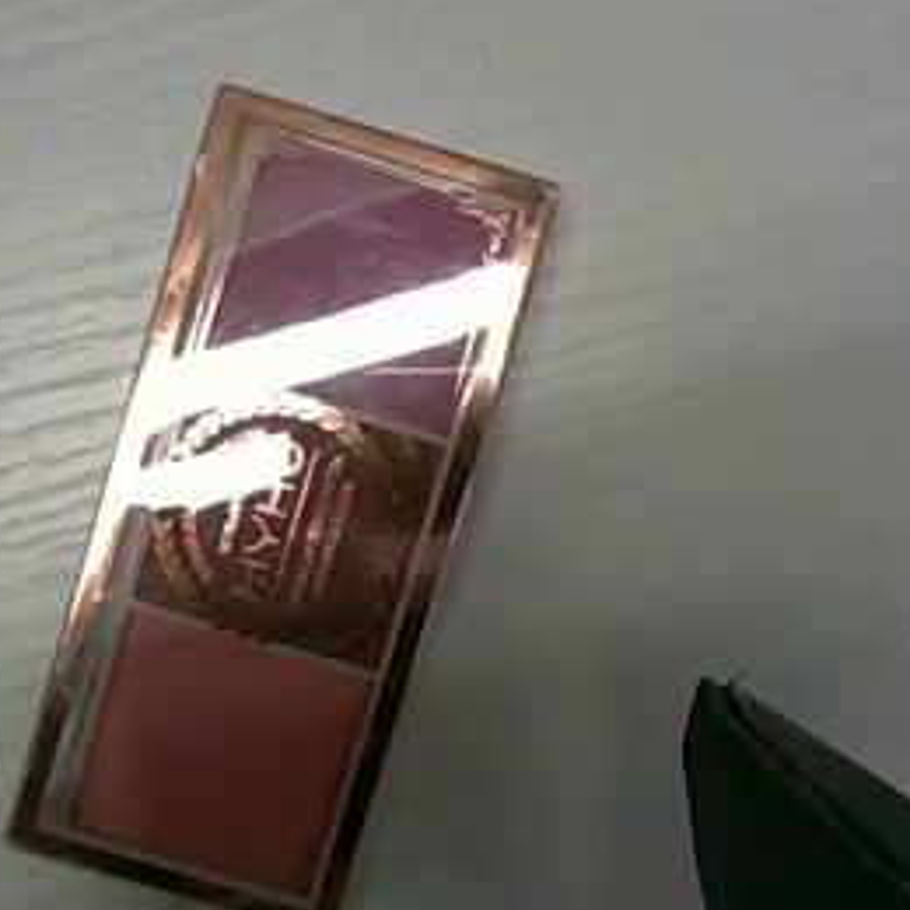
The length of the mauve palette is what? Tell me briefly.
The span of the mauve palette along its longest direction is 10.5 centimeters.
